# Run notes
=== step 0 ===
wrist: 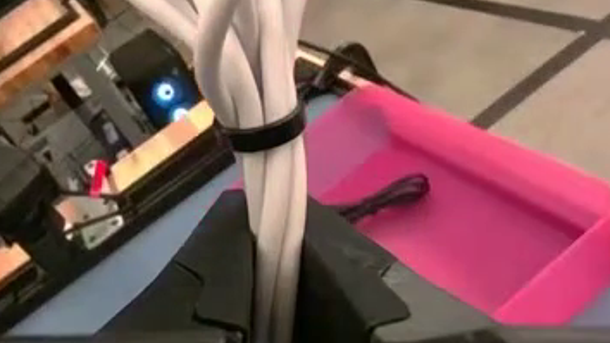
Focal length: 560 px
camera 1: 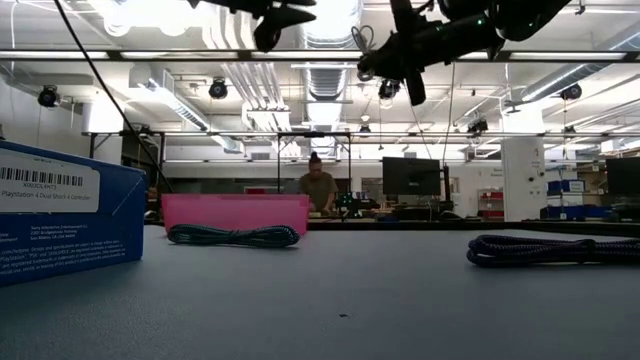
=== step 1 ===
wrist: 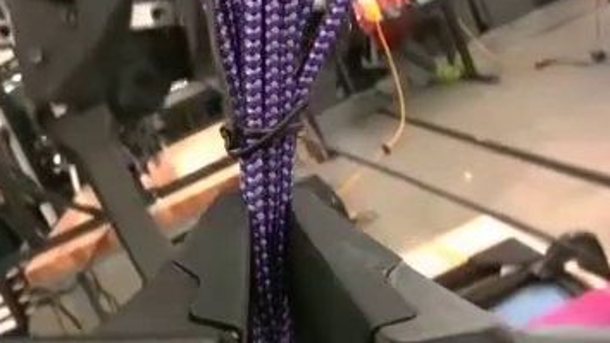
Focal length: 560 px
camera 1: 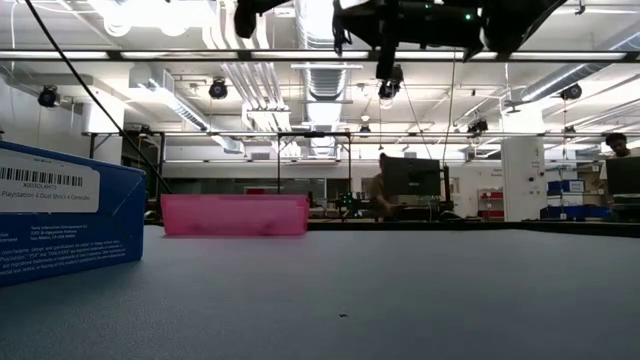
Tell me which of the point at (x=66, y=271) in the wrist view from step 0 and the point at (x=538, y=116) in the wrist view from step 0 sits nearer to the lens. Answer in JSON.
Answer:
{"result": "point at (x=66, y=271) in the wrist view from step 0"}
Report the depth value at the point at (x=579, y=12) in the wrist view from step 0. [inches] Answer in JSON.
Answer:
{"result_in": 81.8}
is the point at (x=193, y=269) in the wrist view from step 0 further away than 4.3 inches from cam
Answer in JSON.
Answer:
{"result": false}
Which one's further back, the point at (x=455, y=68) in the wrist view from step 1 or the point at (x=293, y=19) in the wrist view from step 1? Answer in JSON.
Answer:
{"result": "point at (x=455, y=68) in the wrist view from step 1"}
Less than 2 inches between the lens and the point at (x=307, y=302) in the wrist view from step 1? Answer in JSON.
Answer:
{"result": false}
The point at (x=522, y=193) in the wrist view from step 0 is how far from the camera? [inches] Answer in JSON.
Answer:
{"result_in": 17.0}
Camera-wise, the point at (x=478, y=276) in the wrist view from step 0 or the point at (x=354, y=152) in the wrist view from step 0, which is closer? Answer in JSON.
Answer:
{"result": "point at (x=478, y=276) in the wrist view from step 0"}
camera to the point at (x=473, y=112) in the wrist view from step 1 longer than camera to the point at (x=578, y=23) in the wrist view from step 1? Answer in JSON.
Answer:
{"result": false}
